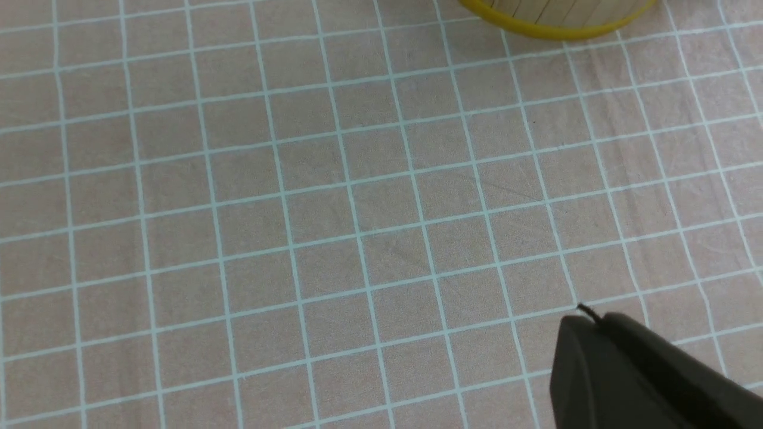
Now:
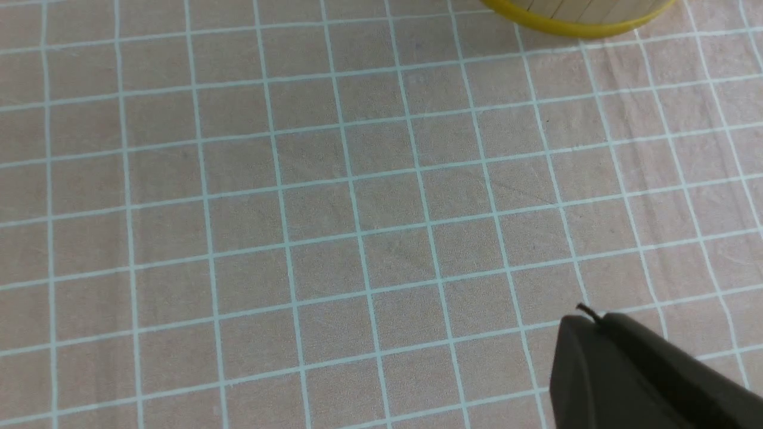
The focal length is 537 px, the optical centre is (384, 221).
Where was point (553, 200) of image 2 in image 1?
[540, 197]
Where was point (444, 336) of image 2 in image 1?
[440, 327]
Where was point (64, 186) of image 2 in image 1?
[83, 198]
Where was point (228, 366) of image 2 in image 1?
[240, 360]
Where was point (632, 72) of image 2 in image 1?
[615, 73]
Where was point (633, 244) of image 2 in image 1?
[616, 237]
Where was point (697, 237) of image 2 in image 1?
[677, 228]
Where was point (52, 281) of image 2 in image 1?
[75, 287]
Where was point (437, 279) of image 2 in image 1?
[432, 275]
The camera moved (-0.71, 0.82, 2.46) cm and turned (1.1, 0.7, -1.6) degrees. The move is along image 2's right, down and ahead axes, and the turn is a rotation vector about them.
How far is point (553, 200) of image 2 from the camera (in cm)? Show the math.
Match in image 1: (540, 197)
Lens distortion: small
With the camera's turn undone = (540, 197) rotated by (-1.1, -0.7, 1.6) degrees = (533, 212)
Parallax in x = 533 - 553 = -20 px
Pixels from centre = 533 - 384 = 149 px
Depth = (focal length * move right - pixels from centre * move ahead) / parallax = (537 * (-0.71) - 149 * 2.46) / (-20) = (-381.27 - 366.54) / (-20) = -747.81 / (-20) = 37.4 cm
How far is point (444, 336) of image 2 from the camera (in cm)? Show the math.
Match in image 1: (440, 327)
Lens distortion: small
With the camera's turn undone = (440, 327) rotated by (-1.1, -0.7, 1.6) degrees = (430, 339)
Parallax in x = 430 - 444 = -14 px
Pixels from centre = 430 - 384 = 46 px
Depth = (focal length * move right - pixels from centre * move ahead) / parallax = (537 * (-0.71) - 46 * 2.46) / (-14) = (-381.27 - 113.16) / (-14) = -494.43 / (-14) = 35.3 cm
